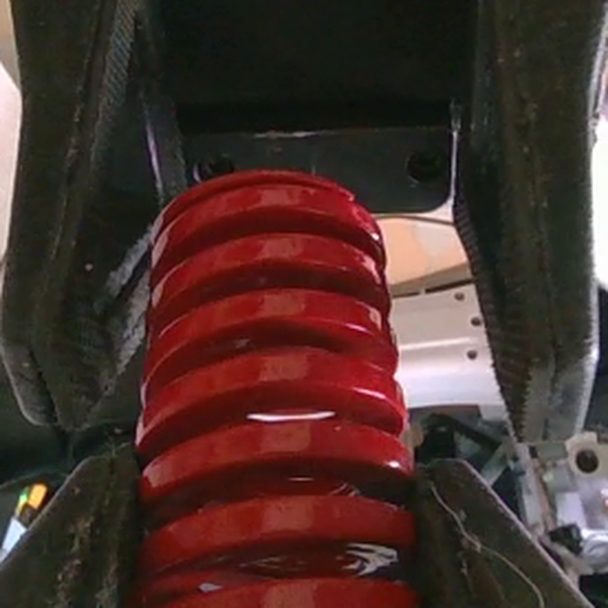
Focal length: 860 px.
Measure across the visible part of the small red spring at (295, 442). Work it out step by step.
Real size ~ 2.8 cm
Endpoints: (137, 442), (404, 442)
Size in pixels = 404 - 137 = 267 px
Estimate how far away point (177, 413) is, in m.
0.089
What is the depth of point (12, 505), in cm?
52.1
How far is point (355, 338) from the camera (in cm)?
9.4
